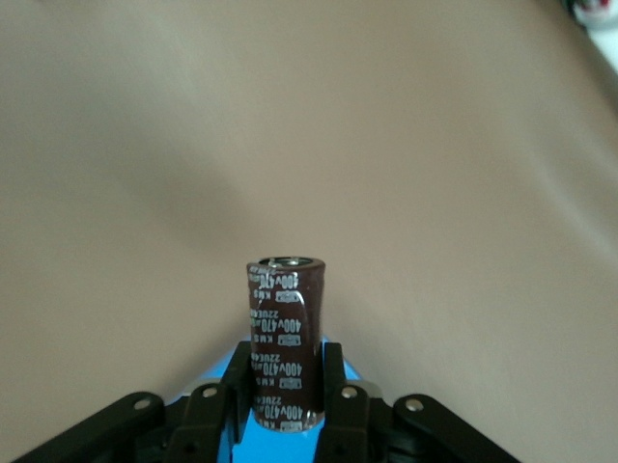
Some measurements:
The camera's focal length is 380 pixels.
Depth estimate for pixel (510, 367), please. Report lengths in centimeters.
32.8 cm.
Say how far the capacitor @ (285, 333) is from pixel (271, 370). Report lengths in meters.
0.015 m.
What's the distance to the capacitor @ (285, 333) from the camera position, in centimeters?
12.9 cm.
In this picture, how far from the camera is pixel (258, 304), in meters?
0.130 m.
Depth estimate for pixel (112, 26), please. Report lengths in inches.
11.7 in.
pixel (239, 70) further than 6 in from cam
Yes.
